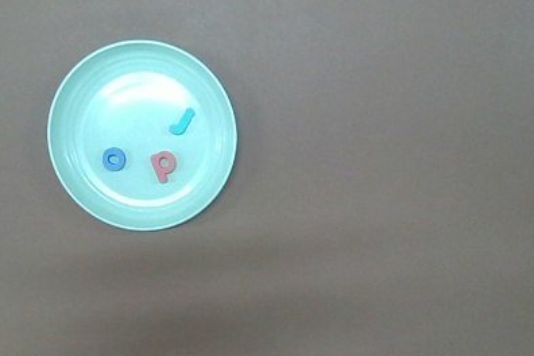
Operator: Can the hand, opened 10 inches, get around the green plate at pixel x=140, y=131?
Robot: Yes.
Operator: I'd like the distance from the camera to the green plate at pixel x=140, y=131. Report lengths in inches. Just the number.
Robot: 22.2
